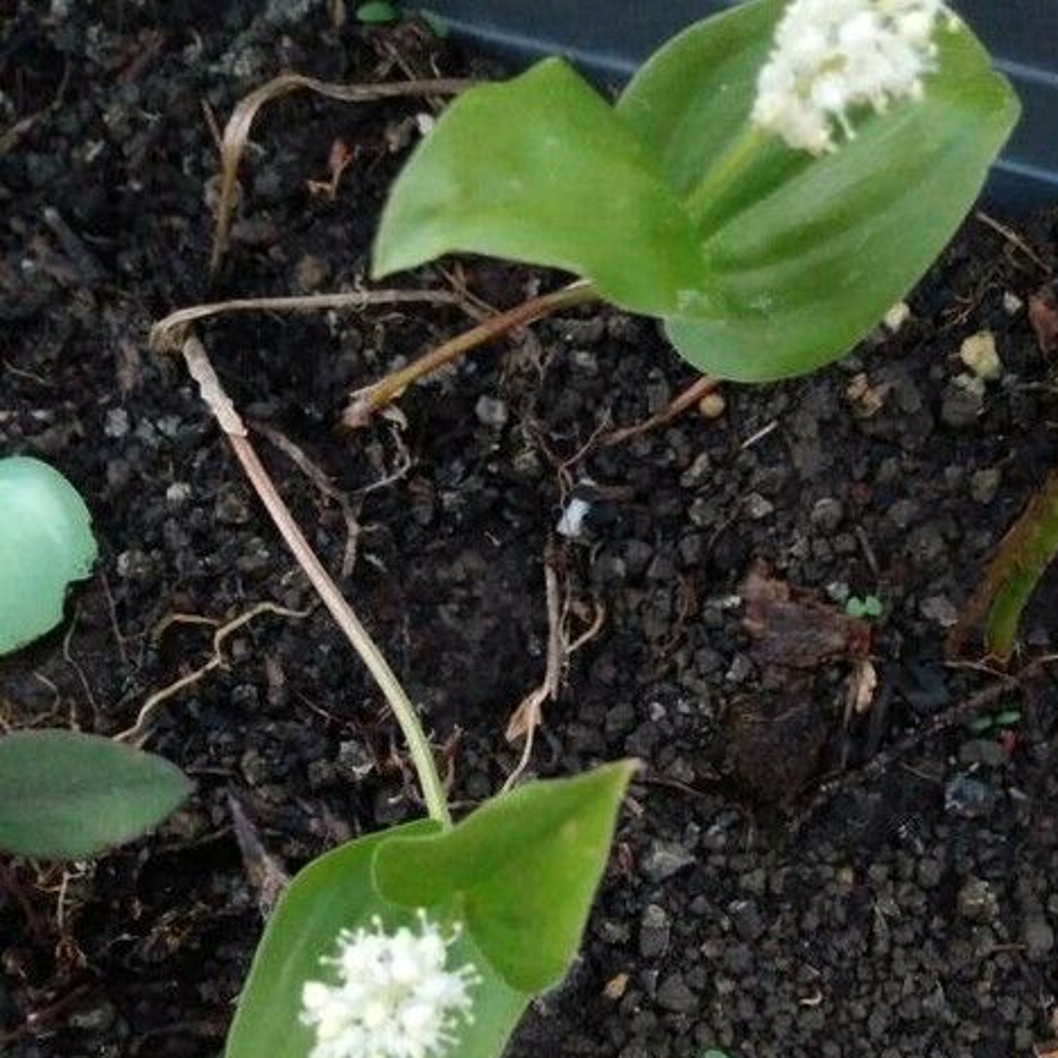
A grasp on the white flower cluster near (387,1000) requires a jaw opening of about 1.6 cm.
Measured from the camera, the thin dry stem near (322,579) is 26.5 cm away.
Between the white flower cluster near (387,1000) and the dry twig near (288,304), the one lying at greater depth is the dry twig.
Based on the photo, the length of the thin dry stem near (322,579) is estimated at 5.4 cm.
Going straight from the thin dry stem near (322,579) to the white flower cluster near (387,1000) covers 5.5 cm.
